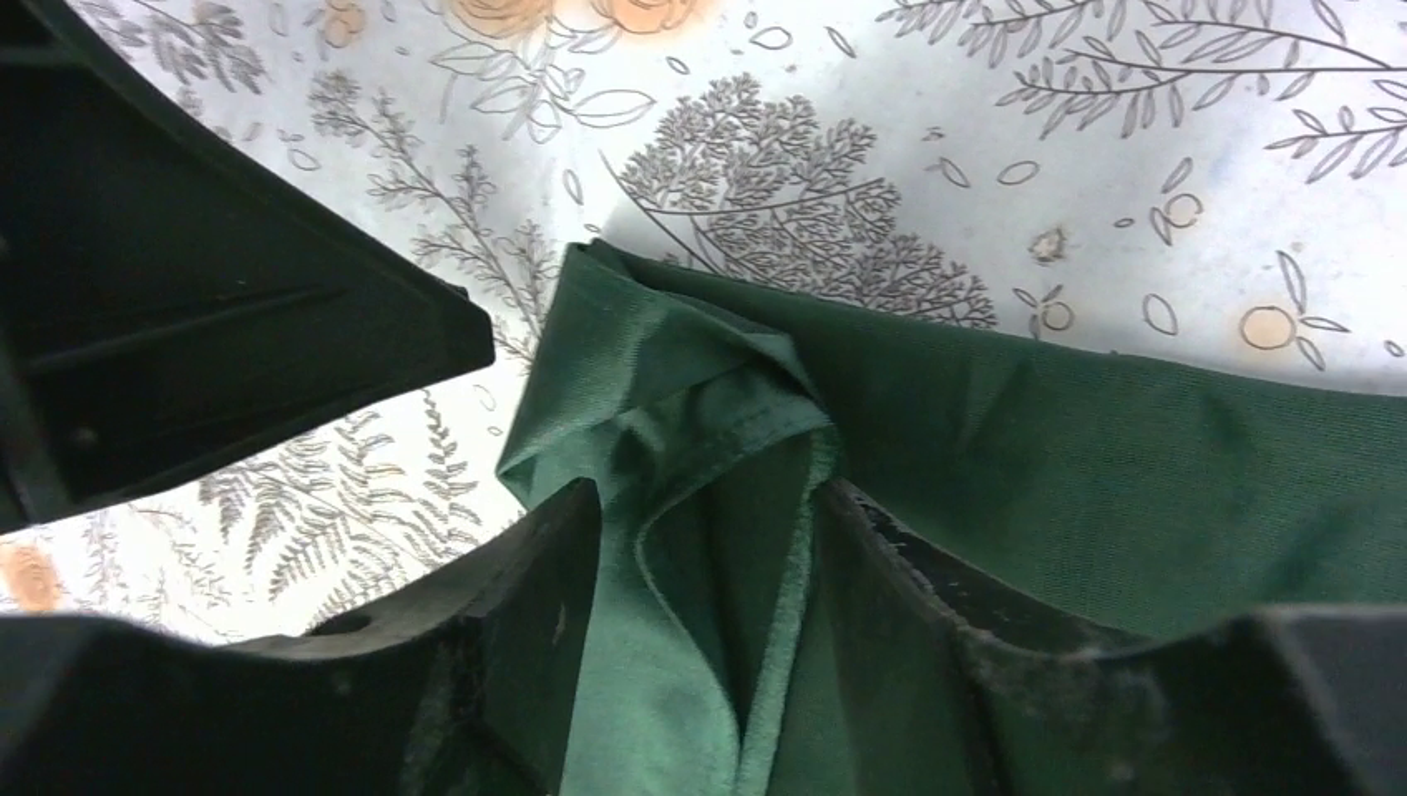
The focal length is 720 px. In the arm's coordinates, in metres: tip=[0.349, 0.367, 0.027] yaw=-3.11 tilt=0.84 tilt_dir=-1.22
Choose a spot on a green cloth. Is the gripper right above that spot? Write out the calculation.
Green cloth: pixel (1170, 493)
Going straight down, the gripper lands at: (709, 492)
Gap right in the picture ≈ 0.087 m
Gap up in the picture ≈ 0.002 m
Picture right, in the arm's axes = (cos(yaw), sin(yaw)) = (cos(-3.11), sin(-3.11)) = (-1.000, -0.032)
Picture up, in the arm's axes = (-sin(yaw), cos(yaw)) = (0.032, -1.000)
Move = gap right * picture right + gap up * picture up = 0.087 * (-1.000, -0.032) + 0.002 * (0.032, -1.000) = (-0.087, -0.005) m
Target = tip + move = (0.349, 0.367) + (-0.087, -0.005) = (0.262, 0.362) m
Distance to move = sqrt((-0.087)^2 + (-0.005)^2) = 0.087 m
Lined up (within 0.02 m)? 0.087 >= 0.02, so no
